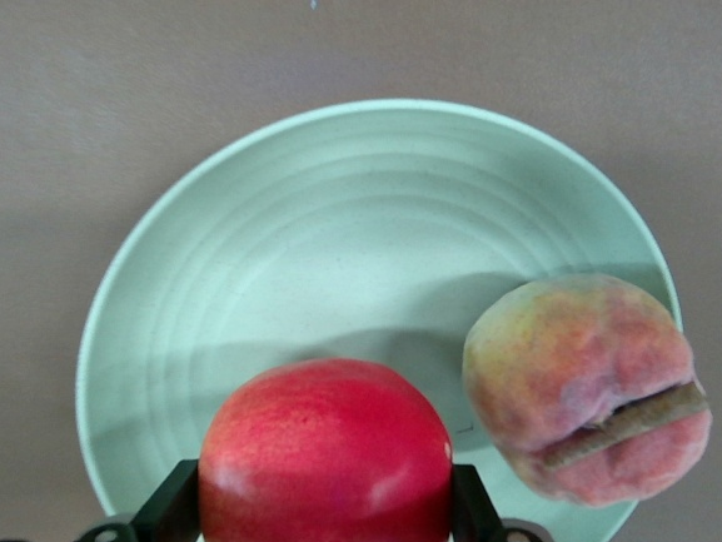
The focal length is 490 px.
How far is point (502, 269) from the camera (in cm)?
19.3
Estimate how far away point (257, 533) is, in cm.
12.7
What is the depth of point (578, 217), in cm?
17.9
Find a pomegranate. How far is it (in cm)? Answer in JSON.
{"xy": [325, 480], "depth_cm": 12.7}
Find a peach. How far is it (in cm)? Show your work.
Position in the image: (586, 389)
Opposite edges: (526, 285), (653, 496)
Apparent size = sqrt((653 - 526)^2 + (496 - 285)^2) = 246 px
Actual size: about 7.8 cm
Distance from the camera = focal length * actual size / apparent size = 490 * 7.8 / 246 = 15.5 cm
